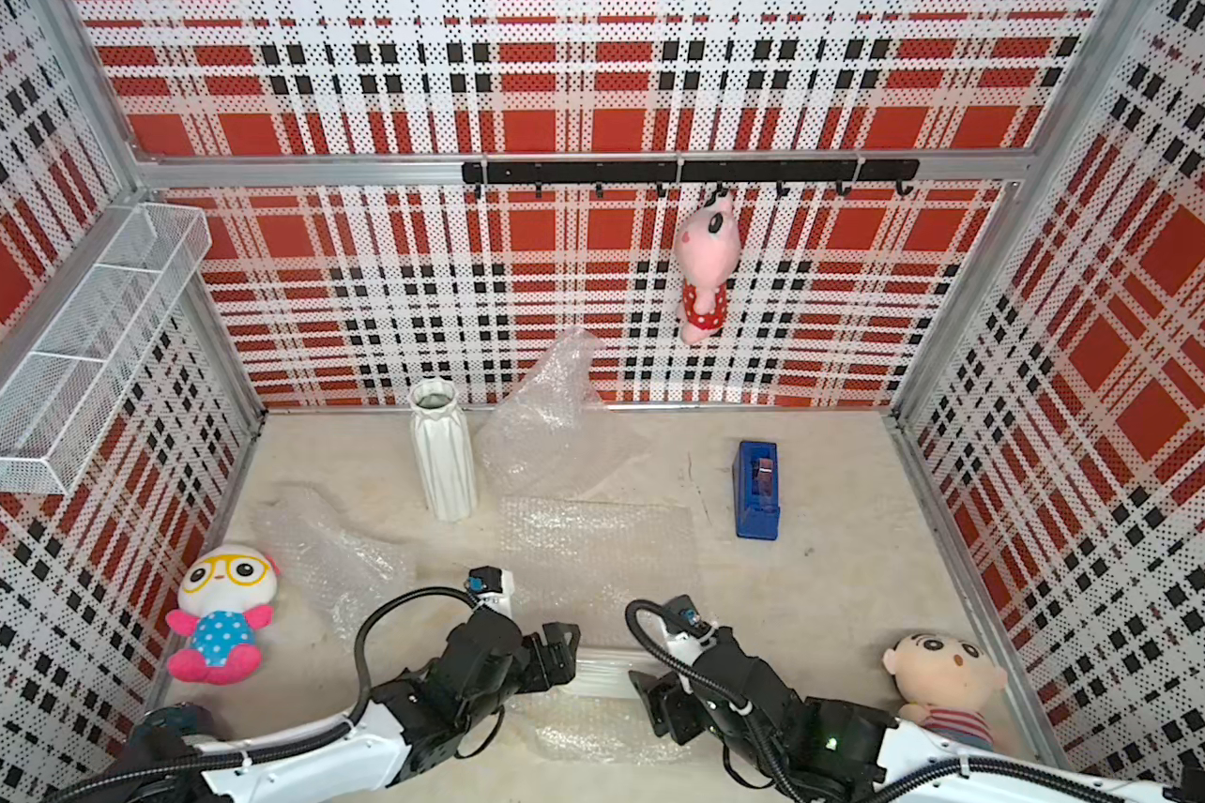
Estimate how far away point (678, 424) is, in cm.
124.1
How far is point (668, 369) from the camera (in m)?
1.251
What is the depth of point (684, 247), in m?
0.933
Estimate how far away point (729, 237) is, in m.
0.917
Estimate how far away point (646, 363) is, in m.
1.234
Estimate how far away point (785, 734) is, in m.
0.587
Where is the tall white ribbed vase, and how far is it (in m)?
(444, 452), 0.968 m
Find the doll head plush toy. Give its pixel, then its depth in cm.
(947, 686), 84.1 cm
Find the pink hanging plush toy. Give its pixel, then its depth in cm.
(707, 244), 91.8 cm
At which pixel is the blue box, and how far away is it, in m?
(758, 516), 1.025 m
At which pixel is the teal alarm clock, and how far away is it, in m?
(188, 718), 0.805 m
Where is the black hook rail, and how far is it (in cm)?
(540, 173), 89.8 cm
